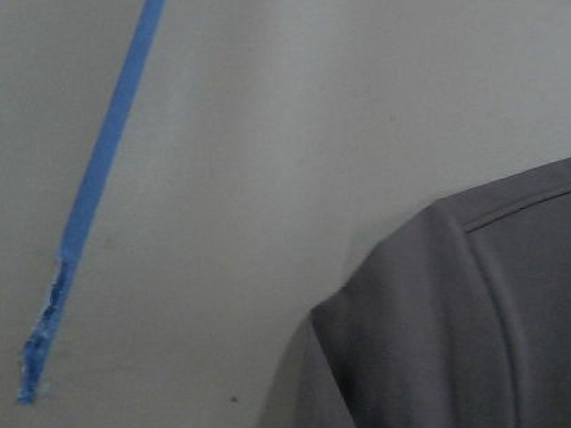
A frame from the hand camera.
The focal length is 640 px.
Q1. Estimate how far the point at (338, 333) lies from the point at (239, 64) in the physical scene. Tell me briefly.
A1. Going straight from the point at (239, 64) to the point at (338, 333) covers 13.5 centimeters.

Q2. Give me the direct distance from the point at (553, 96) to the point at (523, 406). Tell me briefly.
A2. A string stretched from the point at (553, 96) to the point at (523, 406) would measure 14.3 centimeters.

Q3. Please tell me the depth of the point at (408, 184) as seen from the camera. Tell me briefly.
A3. In camera coordinates, the point at (408, 184) has a depth of 27.4 centimeters.

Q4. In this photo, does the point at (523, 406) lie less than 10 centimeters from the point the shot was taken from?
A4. Nope

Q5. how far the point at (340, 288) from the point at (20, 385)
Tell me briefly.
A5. As the crow flies, the point at (340, 288) to the point at (20, 385) is 12.4 centimeters.

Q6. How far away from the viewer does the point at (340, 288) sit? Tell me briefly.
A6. The z-distance from the camera to the point at (340, 288) is 25.5 centimeters.

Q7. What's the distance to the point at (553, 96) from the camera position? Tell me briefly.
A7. In camera coordinates, the point at (553, 96) has a depth of 29.2 centimeters.

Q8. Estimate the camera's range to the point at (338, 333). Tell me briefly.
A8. The z-distance from the camera to the point at (338, 333) is 24.8 centimeters.

